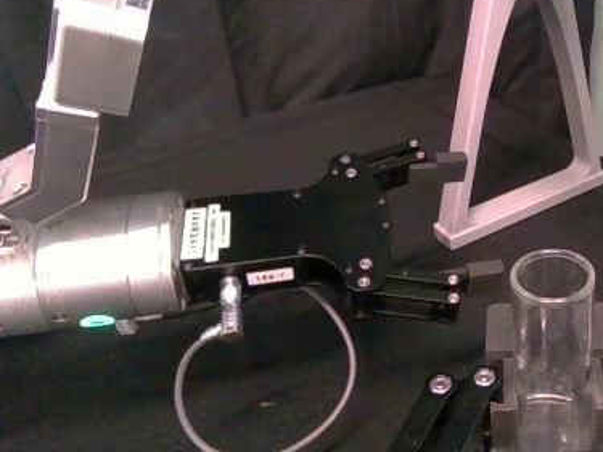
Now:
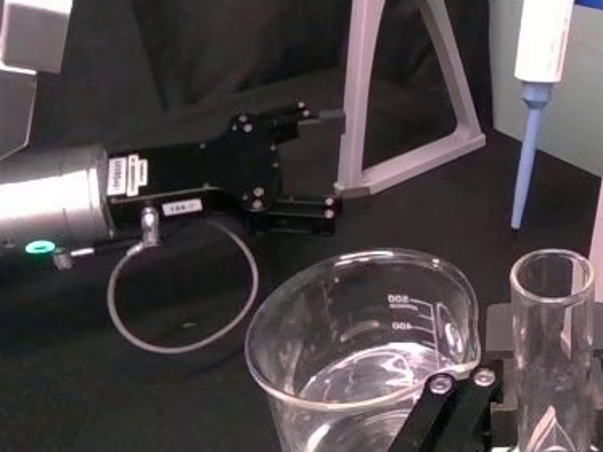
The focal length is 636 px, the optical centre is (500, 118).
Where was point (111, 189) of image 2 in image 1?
[186, 251]
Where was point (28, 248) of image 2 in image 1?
[83, 322]
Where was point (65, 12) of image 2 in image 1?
[137, 35]
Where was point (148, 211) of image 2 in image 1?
[229, 281]
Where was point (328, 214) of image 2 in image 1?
[452, 298]
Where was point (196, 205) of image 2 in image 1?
[288, 274]
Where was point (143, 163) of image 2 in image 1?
[226, 216]
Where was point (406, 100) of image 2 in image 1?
[507, 120]
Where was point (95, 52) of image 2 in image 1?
[176, 51]
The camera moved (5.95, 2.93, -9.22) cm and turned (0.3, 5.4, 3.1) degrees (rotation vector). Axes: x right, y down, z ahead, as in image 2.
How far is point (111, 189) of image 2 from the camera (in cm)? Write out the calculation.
Match in image 1: (186, 251)
Lens distortion: small
Without the rotation = (186, 251) rotated by (-0.3, -5.4, -3.1) degrees = (116, 281)
Parallax in y = 281 - 189 = 92 px
Pixels from centre = 281 - 118 = 163 px
Depth = (focal length * move down - pixels from centre * move ahead) / parallax = (636 * 2.93 - 163 * (-9.22)) / 92 = (1863.48 - (-1502.86)) / 92 = 3366.34 / 92 = 36.6 cm
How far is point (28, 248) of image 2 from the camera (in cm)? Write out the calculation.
Match in image 1: (83, 322)
Lens distortion: too large to triangulate
Depth ~ 35.1 cm
